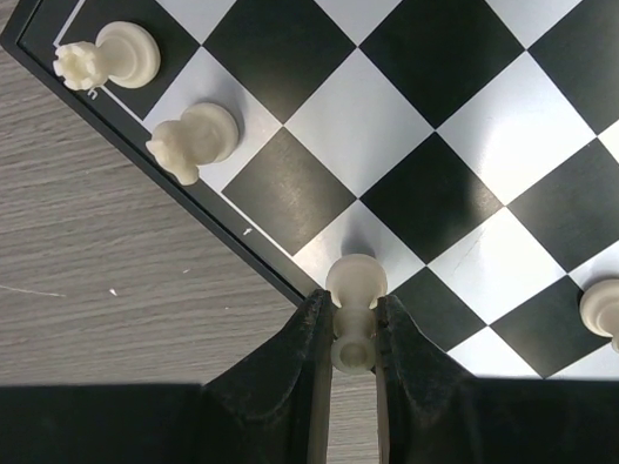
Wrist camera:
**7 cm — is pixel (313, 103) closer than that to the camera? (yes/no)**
No

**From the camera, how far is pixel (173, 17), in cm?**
Depth: 15 cm.

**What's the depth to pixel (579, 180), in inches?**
5 in or so.

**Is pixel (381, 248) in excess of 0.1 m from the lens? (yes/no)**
Yes

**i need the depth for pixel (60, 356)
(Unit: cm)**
Somewhere near 24 cm.

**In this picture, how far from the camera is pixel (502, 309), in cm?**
I'd estimate 16 cm.

